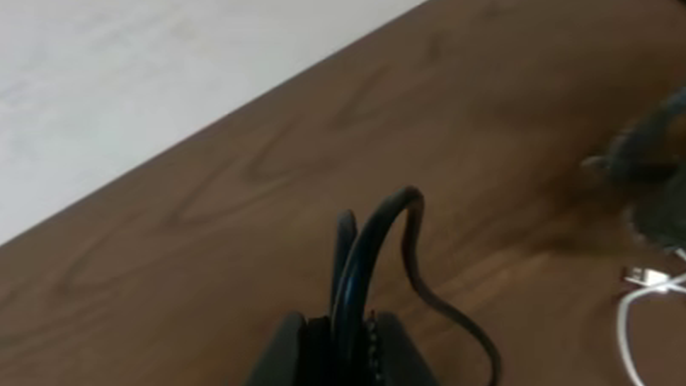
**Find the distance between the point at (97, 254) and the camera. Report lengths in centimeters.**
52.7 cm.

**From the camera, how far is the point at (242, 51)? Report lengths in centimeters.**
58.0 cm.

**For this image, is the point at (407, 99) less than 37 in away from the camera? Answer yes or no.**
Yes.

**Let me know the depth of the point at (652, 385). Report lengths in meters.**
0.358 m.

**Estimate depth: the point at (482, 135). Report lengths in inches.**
20.4 in.

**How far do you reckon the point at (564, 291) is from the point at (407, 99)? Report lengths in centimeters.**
25.3 cm.

